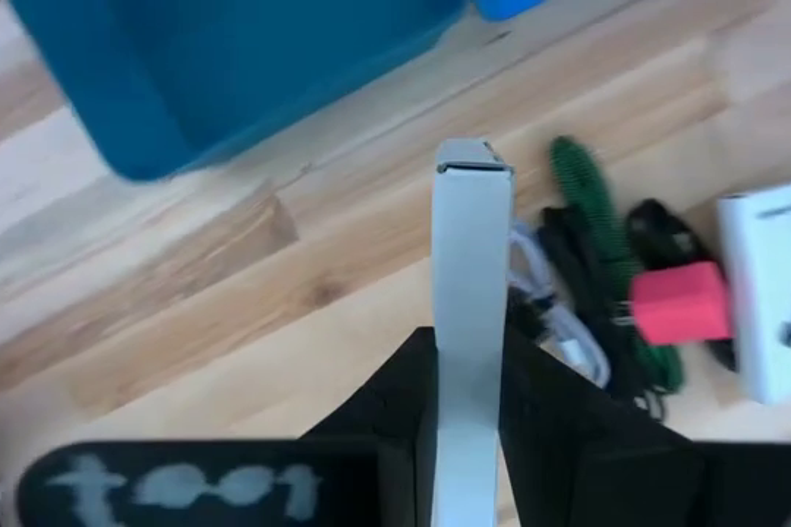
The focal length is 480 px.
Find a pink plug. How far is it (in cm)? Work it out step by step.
Position in the image: (678, 294)
Edges: (631, 308), (727, 299)
Apparent size = √((727 − 631)² + (308 − 299)²) = 96 px
Physical size ≈ 4.8 cm
Distance from the camera = focal length × physical size ÷ apparent size = 480 × 4.8 ÷ 96 = 24.0 cm
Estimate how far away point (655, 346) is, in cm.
28.8
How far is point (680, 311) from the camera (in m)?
0.241
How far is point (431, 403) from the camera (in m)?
0.075
